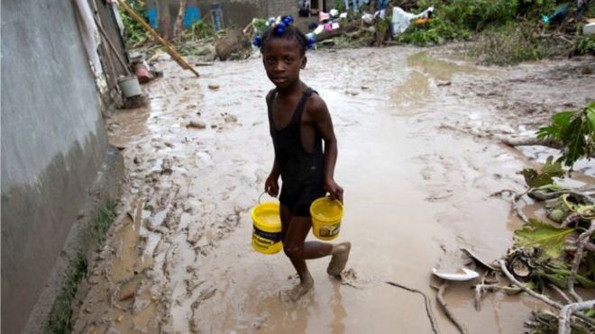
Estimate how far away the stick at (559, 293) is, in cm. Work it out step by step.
Edges: (550, 283), (571, 302)
Physical size ≈ 15.4 cm
Apparent size = √((571 - 550)² + (302 - 283)²) = 28 px
Focal length ≈ 390 px
Distance = focal length · physical size / apparent size = 390 · 15.4 / 28 = 214.5 cm
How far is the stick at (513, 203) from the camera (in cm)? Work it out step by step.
Edges: (491, 193), (527, 222)
Physical size ≈ 36.4 cm
Apparent size = √((527 - 491)² + (222 - 193)²) = 46 px
Distance = focal length · physical size / apparent size = 390 · 36.4 / 46 = 308.6 cm
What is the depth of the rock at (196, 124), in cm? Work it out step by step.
Edges: (187, 124), (206, 126)
Physical size ≈ 26.6 cm
Apparent size = √((206 - 187)² + (126 - 124)²) = 19 px
Distance = focal length · physical size / apparent size = 390 · 26.6 / 19 = 546.0 cm
